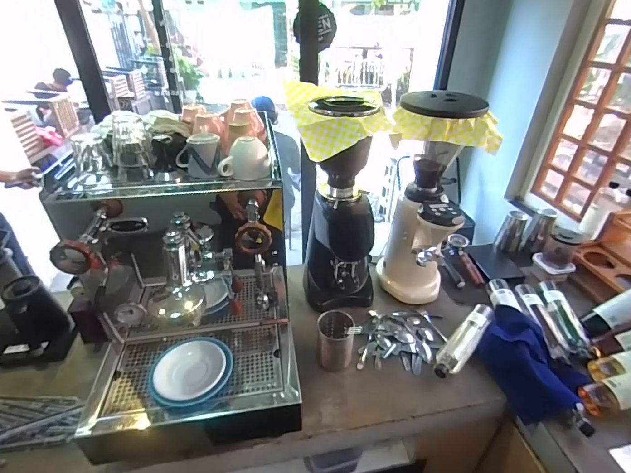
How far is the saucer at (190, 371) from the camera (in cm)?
68.9
